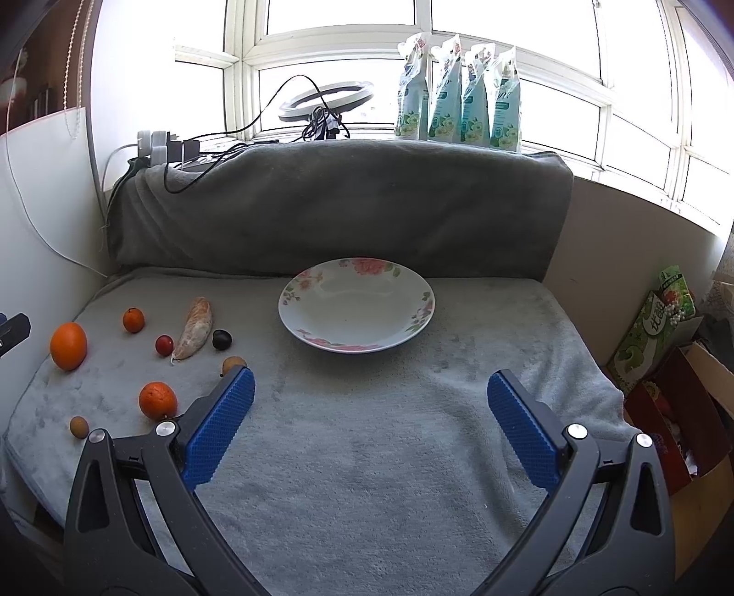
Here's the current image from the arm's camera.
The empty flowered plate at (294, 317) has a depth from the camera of 0.308 metres.
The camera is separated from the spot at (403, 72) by 0.429 metres.
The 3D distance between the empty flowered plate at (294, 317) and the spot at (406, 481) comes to 0.207 metres.
